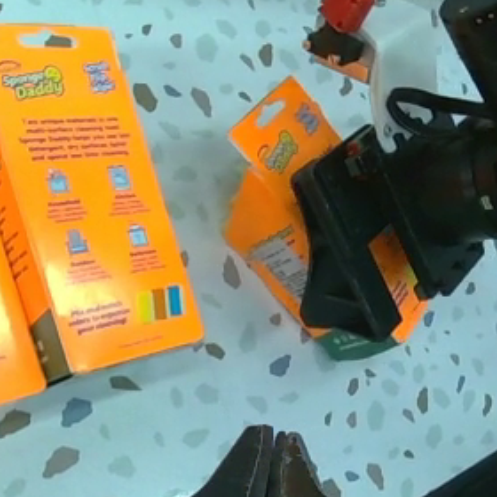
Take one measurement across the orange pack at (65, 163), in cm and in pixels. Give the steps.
Real size: about 16.0 cm
Opposite edges: (22, 25), (127, 361)
Size in pixels = sqrt((127 - 22)^2 + (361 - 25)^2) = 352 px
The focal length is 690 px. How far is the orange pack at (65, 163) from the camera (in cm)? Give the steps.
Depth = focal length * real size / size in pixels = 690 * 16.0 / 352 = 31.4 cm
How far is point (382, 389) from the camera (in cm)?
49.3
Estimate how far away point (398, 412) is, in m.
0.499
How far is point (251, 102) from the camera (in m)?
0.474
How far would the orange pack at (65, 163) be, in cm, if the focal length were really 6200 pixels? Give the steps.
Depth = focal length * real size / size in pixels = 6200 * 16.0 / 352 = 281.8 cm
